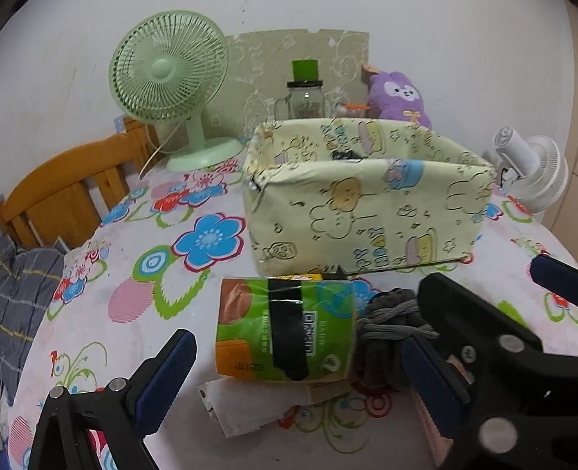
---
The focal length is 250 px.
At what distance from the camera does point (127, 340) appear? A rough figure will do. 16 centimeters, roughly.
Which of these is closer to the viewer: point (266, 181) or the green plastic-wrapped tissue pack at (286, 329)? The nearer one is the green plastic-wrapped tissue pack at (286, 329).
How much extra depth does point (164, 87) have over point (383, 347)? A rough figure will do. About 21 centimeters further away.
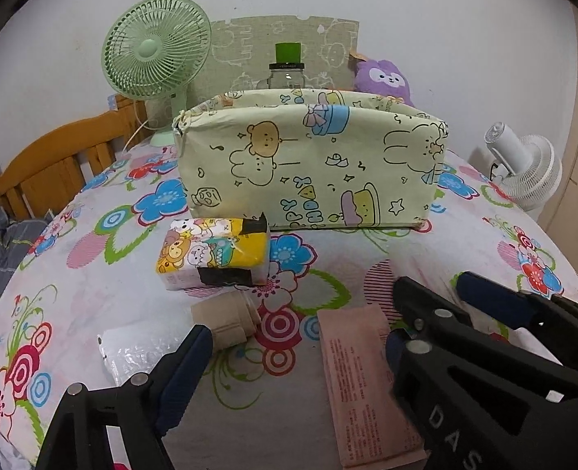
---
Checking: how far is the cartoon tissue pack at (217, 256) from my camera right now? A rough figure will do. The depth is 15 centimeters.
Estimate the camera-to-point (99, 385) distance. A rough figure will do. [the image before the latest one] It's roughly 13 centimeters from the lens.
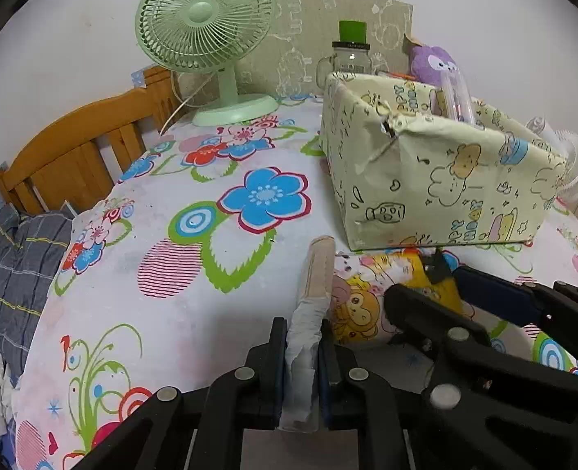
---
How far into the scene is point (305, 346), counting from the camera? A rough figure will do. Estimated at 9 centimeters.
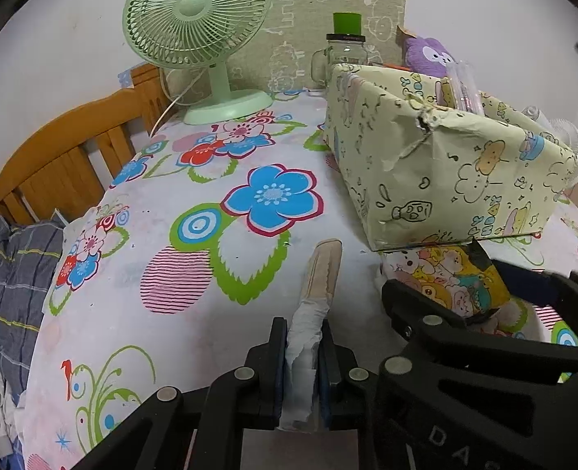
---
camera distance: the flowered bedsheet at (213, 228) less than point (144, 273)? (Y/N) N
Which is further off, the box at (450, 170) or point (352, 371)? The more distant is the box at (450, 170).
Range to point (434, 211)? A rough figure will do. It's 13 centimeters away.
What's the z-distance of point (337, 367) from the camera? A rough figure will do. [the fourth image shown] Approximately 8 centimeters.
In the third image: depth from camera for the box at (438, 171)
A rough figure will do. 12 centimeters, roughly.
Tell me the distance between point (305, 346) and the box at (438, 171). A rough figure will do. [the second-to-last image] It comes to 11 centimeters.
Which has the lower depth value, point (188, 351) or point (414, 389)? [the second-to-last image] Pretty sure it's point (414, 389).
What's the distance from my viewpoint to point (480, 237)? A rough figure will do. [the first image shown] It's about 23 centimeters away.
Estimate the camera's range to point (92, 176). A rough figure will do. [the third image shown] 59 centimeters, roughly.
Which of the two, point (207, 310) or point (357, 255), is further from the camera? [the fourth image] I'd go with point (357, 255).
